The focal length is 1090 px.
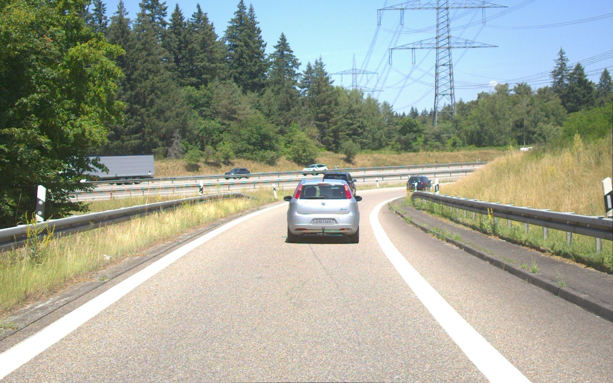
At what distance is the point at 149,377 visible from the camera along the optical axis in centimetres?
837

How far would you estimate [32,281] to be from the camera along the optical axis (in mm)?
12922

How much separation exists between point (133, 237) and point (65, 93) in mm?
6822

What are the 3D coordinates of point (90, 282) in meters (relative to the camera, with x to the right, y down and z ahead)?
(-3.02, 1.34, 15.45)

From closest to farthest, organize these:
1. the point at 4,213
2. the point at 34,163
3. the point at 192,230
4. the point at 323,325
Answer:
the point at 323,325
the point at 34,163
the point at 4,213
the point at 192,230

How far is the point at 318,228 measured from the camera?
23711 millimetres

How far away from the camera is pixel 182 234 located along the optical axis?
26989mm

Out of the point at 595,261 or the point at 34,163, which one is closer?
the point at 595,261

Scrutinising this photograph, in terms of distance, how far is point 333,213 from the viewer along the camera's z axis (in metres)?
23.7

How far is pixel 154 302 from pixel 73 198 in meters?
16.7

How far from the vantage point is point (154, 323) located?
1132cm

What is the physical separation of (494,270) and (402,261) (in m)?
2.24

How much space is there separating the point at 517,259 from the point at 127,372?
38.0ft

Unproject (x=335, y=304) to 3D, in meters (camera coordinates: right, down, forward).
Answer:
(0.37, 1.41, 13.23)

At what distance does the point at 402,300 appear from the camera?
13.7 m

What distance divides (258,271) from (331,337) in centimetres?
716

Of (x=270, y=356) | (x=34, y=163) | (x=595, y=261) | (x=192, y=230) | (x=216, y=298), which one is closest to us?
(x=270, y=356)

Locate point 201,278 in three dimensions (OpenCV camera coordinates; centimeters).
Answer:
(-155, 136, 1643)

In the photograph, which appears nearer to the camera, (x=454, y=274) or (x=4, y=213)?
(x=454, y=274)

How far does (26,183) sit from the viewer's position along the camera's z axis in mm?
25179

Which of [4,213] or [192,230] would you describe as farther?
[192,230]

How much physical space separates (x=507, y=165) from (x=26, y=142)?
3910 cm

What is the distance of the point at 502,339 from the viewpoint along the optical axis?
34.7 ft
